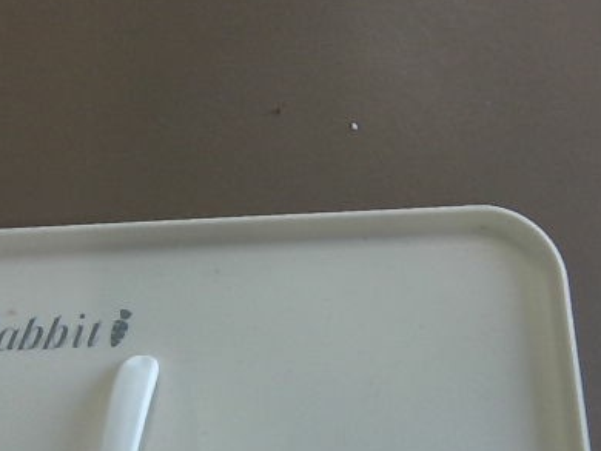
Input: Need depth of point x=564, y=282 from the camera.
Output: 11.9 in.
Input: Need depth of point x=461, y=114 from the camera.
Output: 13.1 in.
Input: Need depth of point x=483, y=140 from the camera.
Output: 13.0 in.
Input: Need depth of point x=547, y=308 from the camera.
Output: 12.0 in.
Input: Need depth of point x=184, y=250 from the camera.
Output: 12.8 in.
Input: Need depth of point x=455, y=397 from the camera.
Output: 11.8 in.
